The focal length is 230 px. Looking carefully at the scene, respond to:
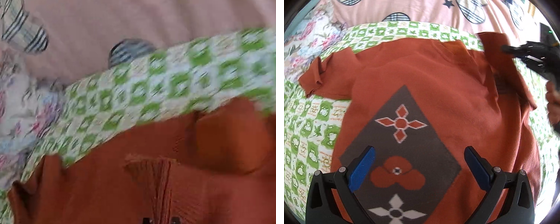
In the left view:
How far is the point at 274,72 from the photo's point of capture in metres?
0.239

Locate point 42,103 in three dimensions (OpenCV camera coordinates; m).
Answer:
(-0.259, -0.032, 0.584)

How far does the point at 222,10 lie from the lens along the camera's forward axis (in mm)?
278

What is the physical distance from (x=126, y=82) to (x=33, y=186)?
11.19 inches

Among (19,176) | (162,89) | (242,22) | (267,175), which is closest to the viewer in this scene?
(267,175)

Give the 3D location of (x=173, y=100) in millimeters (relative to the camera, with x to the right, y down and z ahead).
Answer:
(52, -17, 331)

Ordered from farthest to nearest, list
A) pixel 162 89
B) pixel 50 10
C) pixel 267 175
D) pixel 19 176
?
pixel 19 176 > pixel 50 10 > pixel 162 89 > pixel 267 175

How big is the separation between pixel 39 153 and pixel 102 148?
0.269m

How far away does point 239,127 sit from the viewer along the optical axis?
202mm

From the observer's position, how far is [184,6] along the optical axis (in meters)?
0.300

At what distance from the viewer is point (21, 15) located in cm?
44.3

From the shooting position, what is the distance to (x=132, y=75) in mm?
409

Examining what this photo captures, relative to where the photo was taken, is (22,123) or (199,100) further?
(22,123)

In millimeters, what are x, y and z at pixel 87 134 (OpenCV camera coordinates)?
(-95, 40, 420)

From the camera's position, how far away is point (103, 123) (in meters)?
0.408

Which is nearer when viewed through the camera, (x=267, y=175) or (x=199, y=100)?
(x=267, y=175)

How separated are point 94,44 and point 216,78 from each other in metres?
0.253

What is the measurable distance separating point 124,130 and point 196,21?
0.199 m

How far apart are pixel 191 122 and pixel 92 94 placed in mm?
265

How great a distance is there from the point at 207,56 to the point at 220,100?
74 millimetres

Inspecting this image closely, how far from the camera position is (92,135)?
1.334 feet

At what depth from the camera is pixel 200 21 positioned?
0.309 metres

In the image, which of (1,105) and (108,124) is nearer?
(108,124)
